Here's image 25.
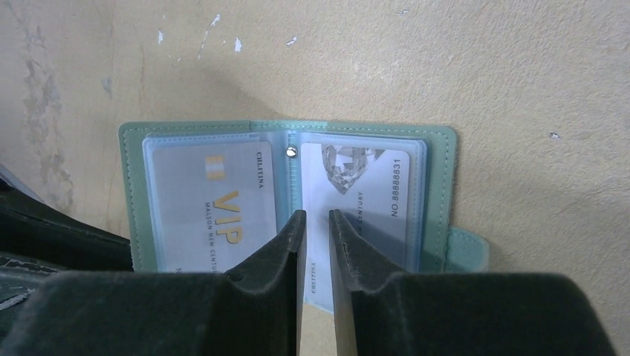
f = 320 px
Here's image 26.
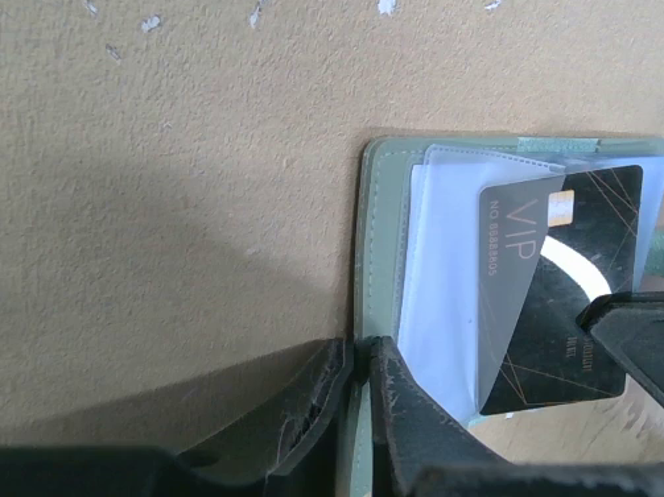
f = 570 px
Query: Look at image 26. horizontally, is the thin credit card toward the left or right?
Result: right
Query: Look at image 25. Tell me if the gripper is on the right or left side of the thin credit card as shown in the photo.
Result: right
